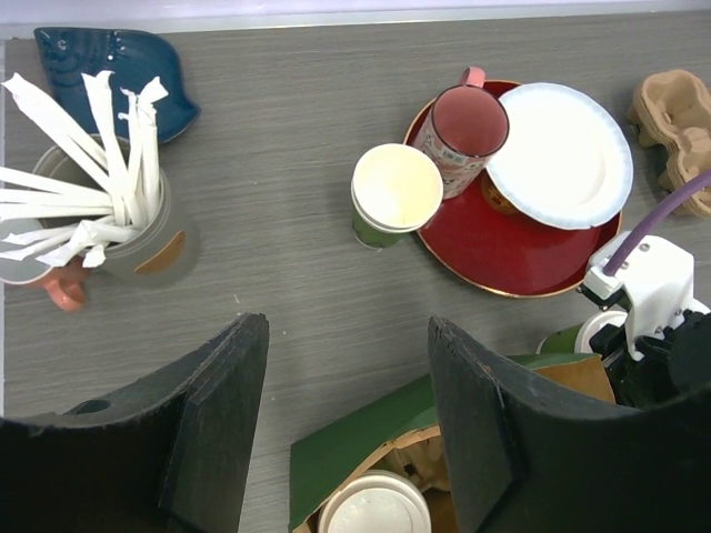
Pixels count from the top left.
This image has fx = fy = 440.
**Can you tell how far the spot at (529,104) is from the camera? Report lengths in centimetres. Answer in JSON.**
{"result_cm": 57.6}

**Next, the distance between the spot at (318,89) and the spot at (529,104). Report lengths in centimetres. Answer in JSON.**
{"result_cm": 28.2}

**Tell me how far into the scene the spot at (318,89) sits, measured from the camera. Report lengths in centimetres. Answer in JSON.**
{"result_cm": 58.3}

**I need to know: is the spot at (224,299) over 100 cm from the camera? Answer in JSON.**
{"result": false}

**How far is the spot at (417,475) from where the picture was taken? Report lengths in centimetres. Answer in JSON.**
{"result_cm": 44.2}

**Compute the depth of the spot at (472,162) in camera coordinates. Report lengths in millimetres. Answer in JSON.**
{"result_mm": 459}

